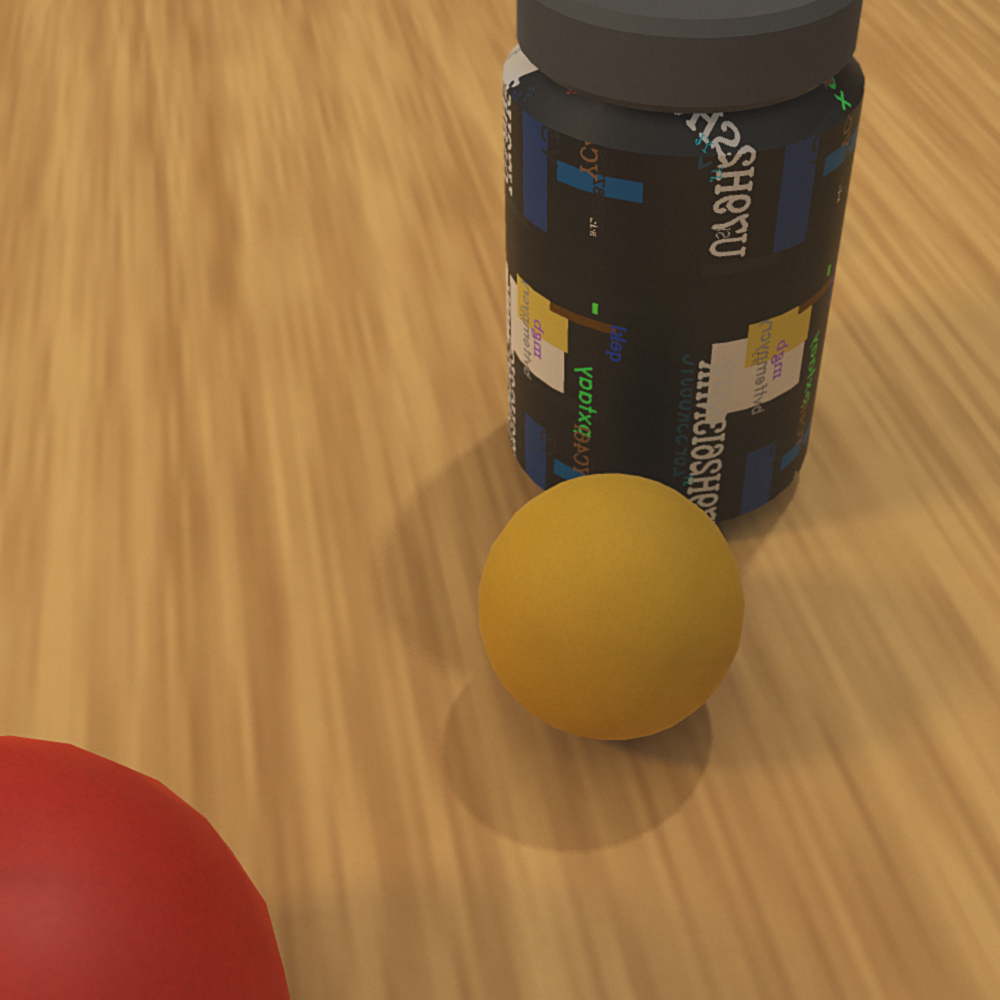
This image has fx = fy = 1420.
Query: Is the jar located at (674, 236) nearer the camera than the spot at (500, 305), or is it the reverse?
Result: jar located at (674, 236)
Query: Between the ball located at (611, 607) and the jar located at (674, 236), how far is it? Give it in cm. Leave out the unit.
Result: 6.2
Query: How far back from the lens is the ball located at (611, 607)? Give it in cm. Leave out the unit.
Result: 21.2
Query: What's the distance from my viewpoint to the spot at (665, 957)? Give it in cm. Leave out the unit.
Result: 20.9
Query: In terms of depth, which comes first from the camera: the spot at (623, 331) or the spot at (247, 928)?
Result: spot at (247, 928)
Query: how far between the spot at (623, 331) and the spot at (665, 957)
Give it in cm. Leave out the unit.
Result: 10.3
Query: Taking depth into account, what's the distance between the spot at (663, 336) and the spot at (651, 63)? Give it in cm. Leave out the unit.
Result: 4.8
